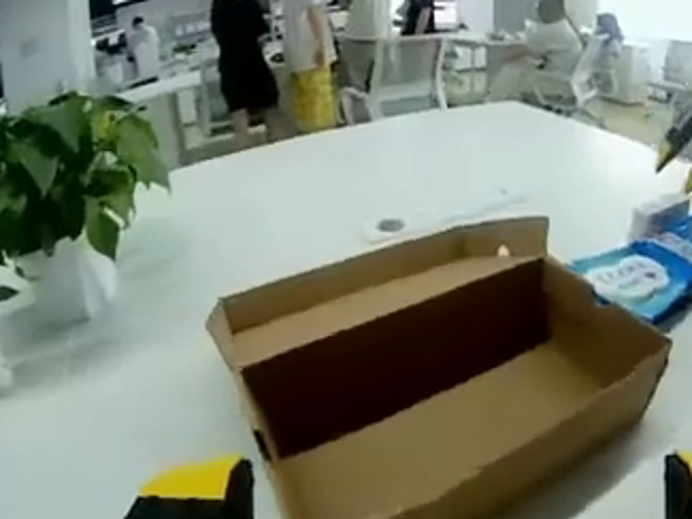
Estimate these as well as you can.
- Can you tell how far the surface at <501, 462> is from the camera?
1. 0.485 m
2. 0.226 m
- 2
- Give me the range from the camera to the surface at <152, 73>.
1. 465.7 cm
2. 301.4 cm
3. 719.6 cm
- 1
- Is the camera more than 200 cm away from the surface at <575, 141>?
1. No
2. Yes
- 1
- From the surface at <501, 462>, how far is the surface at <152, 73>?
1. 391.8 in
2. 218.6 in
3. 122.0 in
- 2
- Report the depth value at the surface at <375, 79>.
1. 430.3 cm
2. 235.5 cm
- 2
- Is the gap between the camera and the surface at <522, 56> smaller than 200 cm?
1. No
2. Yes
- 1
